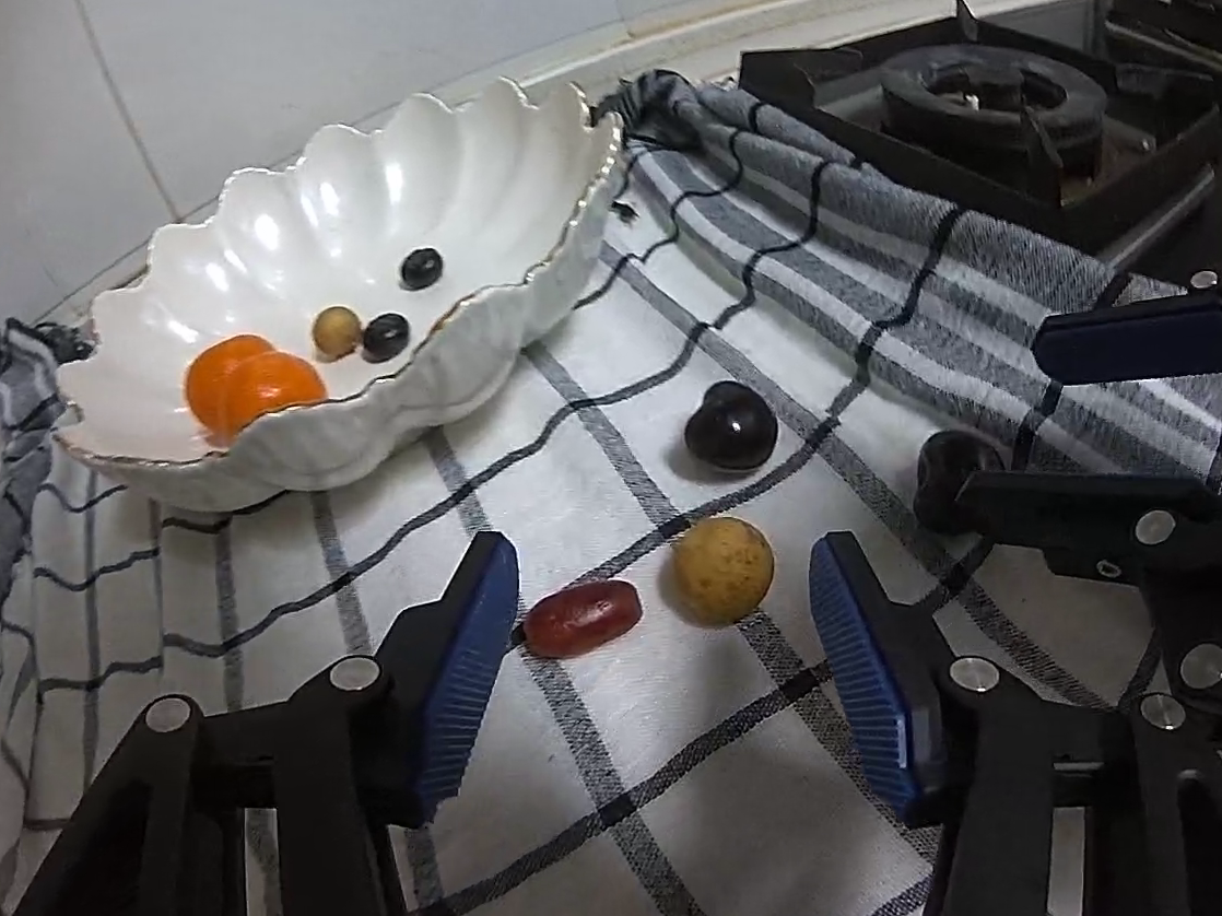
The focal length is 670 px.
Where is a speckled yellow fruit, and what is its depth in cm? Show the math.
Location: (721, 560)
Opposite edges: (717, 517), (732, 622)
Apparent size = √((732 - 717)² + (622 - 517)²) = 106 px
True size ≈ 2.8 cm
Depth = focal length · true size / apparent size = 670 · 2.8 / 106 = 17.7 cm
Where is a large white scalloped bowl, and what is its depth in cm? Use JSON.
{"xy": [503, 180], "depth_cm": 34.3}
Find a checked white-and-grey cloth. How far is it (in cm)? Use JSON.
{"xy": [667, 856], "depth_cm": 12.5}
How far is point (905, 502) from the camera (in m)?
0.183
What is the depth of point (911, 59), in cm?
31.8
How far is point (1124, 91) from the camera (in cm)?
26.9
